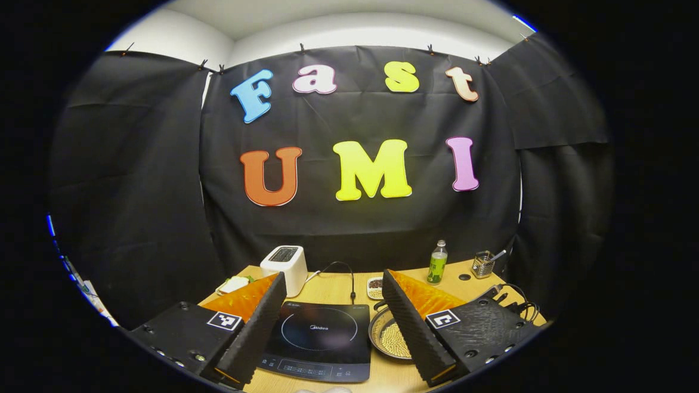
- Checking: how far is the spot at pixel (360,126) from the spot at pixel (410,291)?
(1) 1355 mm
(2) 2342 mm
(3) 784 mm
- (3)
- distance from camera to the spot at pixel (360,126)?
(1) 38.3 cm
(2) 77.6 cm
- (2)
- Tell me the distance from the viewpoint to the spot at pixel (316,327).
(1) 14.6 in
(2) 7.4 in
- (1)
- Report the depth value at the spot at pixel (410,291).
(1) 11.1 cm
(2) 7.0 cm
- (1)
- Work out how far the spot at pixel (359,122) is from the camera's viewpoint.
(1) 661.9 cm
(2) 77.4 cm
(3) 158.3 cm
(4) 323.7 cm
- (2)
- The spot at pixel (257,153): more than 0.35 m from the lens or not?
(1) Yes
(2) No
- (1)
